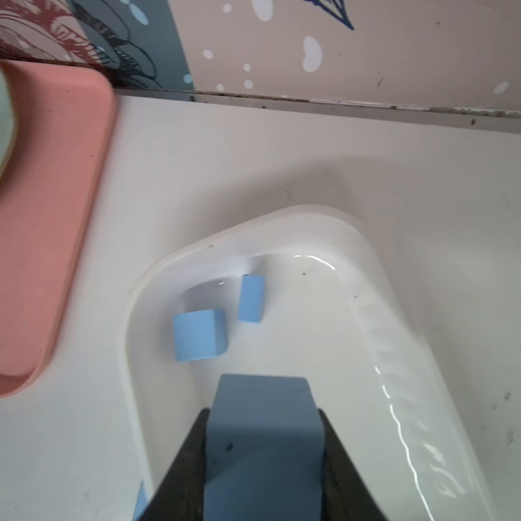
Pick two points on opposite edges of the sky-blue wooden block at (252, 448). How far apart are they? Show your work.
Actual size: about 3.1 cm
Edge pixels: (205, 447), (323, 451)
Apparent size = sqrt((323 - 205)^2 + (451 - 447)^2) = 118 px
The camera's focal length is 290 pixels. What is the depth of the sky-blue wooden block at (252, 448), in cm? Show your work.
Depth = focal length * actual size / apparent size = 290 * 3.1 / 118 = 7.6 cm
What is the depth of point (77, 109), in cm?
27.1
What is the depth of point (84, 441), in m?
0.221
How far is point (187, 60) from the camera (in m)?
0.268
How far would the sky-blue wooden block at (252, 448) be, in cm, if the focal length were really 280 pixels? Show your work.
Depth = focal length * actual size / apparent size = 280 * 3.1 / 118 = 7.4 cm
